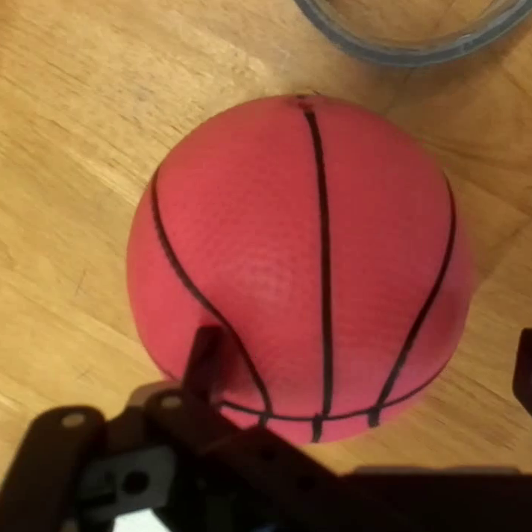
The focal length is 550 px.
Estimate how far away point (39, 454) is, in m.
0.097
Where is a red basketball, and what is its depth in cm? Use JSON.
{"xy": [298, 245], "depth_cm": 14.4}
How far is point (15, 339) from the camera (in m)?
0.299
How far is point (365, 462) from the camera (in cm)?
28.4
